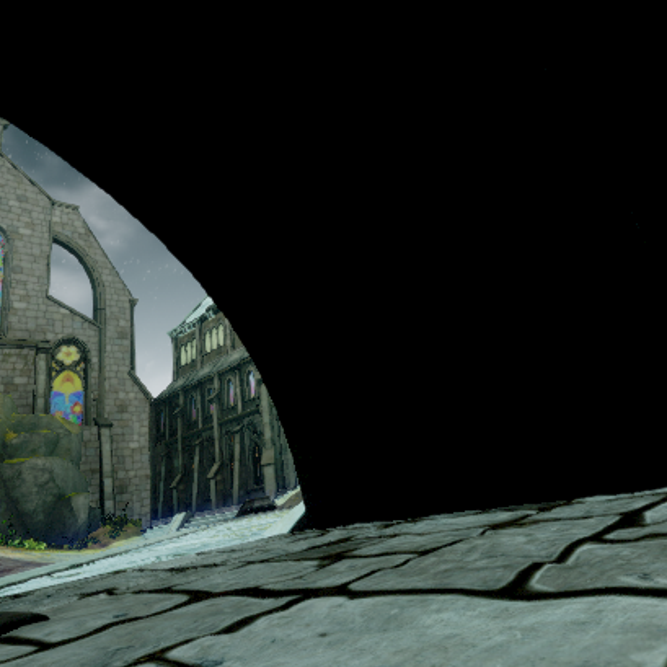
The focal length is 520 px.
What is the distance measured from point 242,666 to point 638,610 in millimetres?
754

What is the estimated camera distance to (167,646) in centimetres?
136

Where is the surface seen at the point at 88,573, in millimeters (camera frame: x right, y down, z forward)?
(-1792, 1792, 4365)

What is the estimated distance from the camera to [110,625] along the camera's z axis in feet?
5.91

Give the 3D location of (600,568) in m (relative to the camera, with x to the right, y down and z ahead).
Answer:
(0.64, 0.56, 1.20)

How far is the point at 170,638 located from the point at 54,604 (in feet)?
5.20

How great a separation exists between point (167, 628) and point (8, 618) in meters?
1.02

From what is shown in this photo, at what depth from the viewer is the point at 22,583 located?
185 inches

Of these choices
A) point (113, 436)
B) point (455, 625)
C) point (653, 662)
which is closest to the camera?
point (653, 662)

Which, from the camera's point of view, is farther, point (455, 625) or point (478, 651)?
point (455, 625)

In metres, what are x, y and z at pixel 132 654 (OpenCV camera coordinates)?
(-0.45, 0.75, 1.36)

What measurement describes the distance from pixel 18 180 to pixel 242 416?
65.1 ft

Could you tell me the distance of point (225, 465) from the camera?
120 feet

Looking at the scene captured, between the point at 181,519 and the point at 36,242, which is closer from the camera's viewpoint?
the point at 181,519

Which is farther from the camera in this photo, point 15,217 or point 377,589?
point 15,217

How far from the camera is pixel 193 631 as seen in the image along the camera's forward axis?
58.6 inches

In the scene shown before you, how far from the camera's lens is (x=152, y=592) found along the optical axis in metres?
2.43

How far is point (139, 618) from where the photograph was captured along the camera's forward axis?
1.84 meters

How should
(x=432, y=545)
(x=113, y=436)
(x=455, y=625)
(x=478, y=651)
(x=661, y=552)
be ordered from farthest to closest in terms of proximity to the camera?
(x=113, y=436), (x=432, y=545), (x=661, y=552), (x=455, y=625), (x=478, y=651)

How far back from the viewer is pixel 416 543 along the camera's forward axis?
7.51 ft

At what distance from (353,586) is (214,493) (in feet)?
120

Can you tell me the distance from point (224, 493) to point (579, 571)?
1460 inches

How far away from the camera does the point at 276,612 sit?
1.50m
